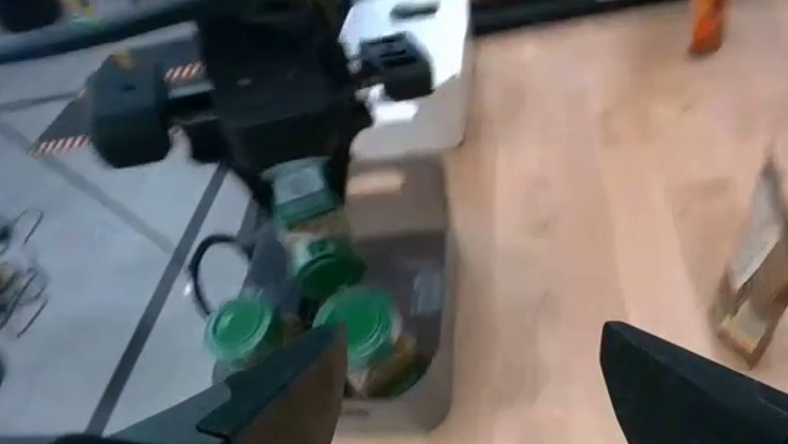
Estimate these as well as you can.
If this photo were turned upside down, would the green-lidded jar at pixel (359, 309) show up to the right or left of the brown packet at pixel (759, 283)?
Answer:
Right.
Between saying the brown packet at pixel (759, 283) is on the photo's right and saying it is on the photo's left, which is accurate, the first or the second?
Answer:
The first.
